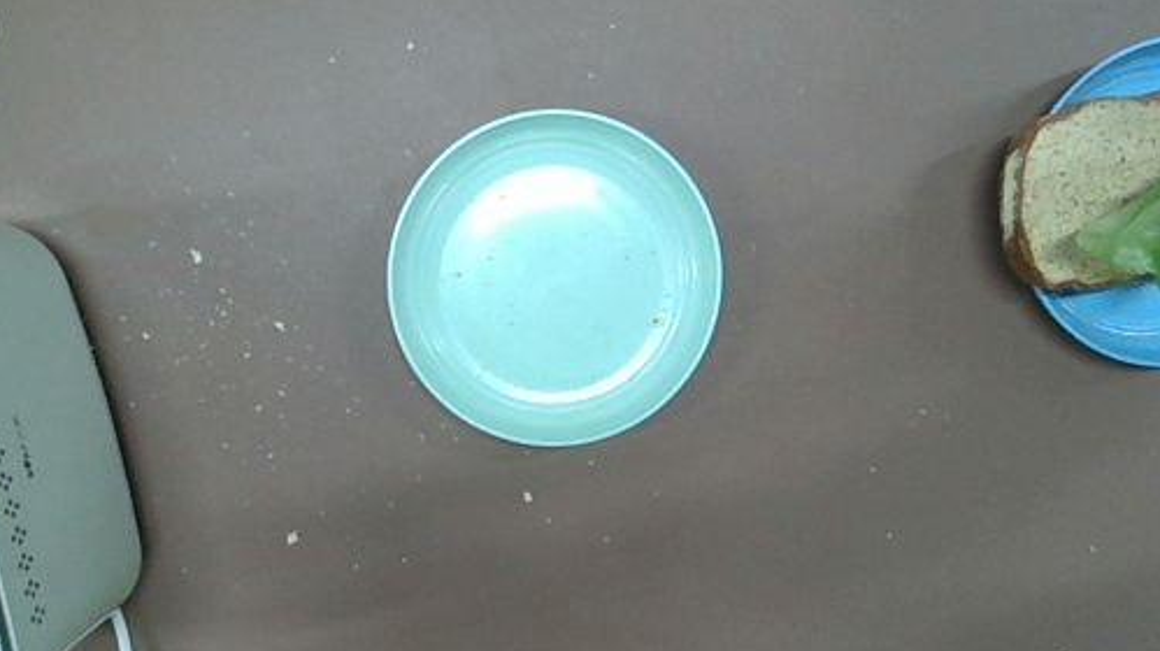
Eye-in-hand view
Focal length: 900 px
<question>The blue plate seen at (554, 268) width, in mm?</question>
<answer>199 mm</answer>
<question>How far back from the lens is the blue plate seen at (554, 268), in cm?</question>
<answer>55.5 cm</answer>
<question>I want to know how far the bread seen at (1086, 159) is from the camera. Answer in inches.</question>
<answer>20.4 in</answer>
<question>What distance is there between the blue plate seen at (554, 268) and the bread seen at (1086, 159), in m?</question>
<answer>0.315 m</answer>
